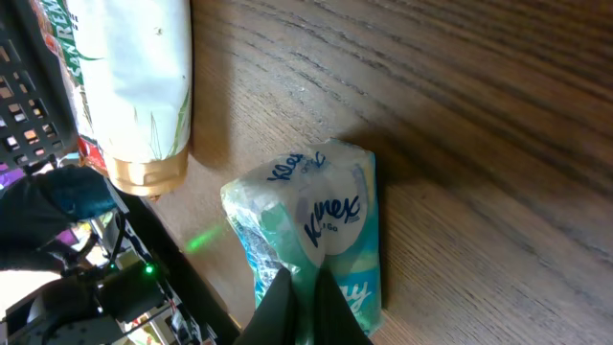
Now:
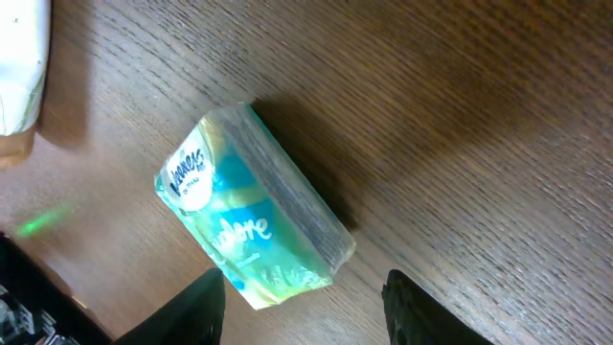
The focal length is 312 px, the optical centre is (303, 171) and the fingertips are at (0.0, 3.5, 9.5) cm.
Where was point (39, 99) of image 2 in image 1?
[188, 118]
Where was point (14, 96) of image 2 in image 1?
[164, 117]
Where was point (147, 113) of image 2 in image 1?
[291, 116]
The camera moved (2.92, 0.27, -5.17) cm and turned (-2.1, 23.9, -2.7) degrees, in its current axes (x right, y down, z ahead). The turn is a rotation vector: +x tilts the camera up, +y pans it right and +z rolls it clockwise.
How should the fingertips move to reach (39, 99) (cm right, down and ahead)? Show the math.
In image 1: (188, 118)
Lens distortion: small
Without the rotation = (188, 118) rotated by (2.1, -23.9, 2.7) degrees = (3, 77)
Parallax in x = 3 − 39 = -36 px
Pixels from centre = 3 − 303 = -300 px
Depth = (focal length × move right − pixels from centre × move ahead) / parallax = (312 × 2.92 − (-300) × (-5.17)) / (-36) = (911.04 − 1551) / (-36) = -639.96 / (-36) = 17.8 cm
Right of the camera ≈ -15.3 cm
Down from the camera ≈ -4.2 cm
Offset = (right, down, depth) − fingertips = (-15.3, -4.2, 17.8) − (0.0, 3.5, 9.5) = (-15.3, -7.7, 8.3) cm
Between the fingers? no
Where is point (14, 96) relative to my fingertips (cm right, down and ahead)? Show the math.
In image 1: (164, 117)
Lens distortion: small
Without the rotation = (164, 117) rotated by (2.1, -23.9, 2.7) degrees = (-40, 70)
Parallax in x = -40 − 14 = -54 px
Pixels from centre = -40 − 303 = -343 px
Depth = (focal length × move right − pixels from centre × move ahead) / parallax = (312 × 2.92 − (-343) × (-5.17)) / (-54) = (911.04 − 1773.31) / (-54) = -862.27 / (-54) = 16.0 cm
Right of the camera ≈ -15.0 cm
Down from the camera ≈ -3.9 cm
Offset = (right, down, depth) − fingertips = (-15.0, -3.9, 16.0) − (0.0, 3.5, 9.5) = (-15.0, -7.4, 6.5) cm
Between the fingers? no
